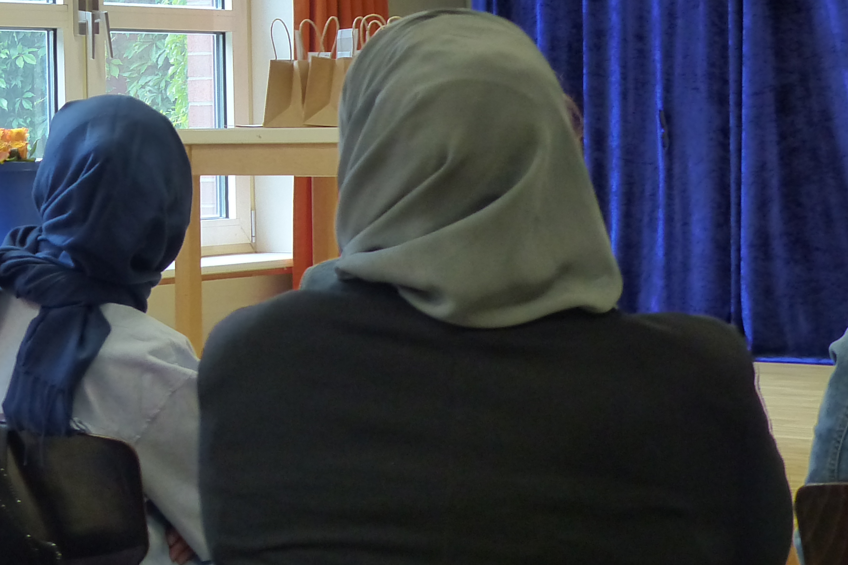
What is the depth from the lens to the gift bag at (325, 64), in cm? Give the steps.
Edges: (337, 17), (314, 125)
Real size across the line of sight ≈ 27.6 cm
Size in the image = sqrt((337 - 314)^2 + (125 - 17)^2) = 110 px
Focal length ≈ 2690 px
Depth = focal length * real size / size in the image = 2690 * 27.6 / 110 = 674.9 cm
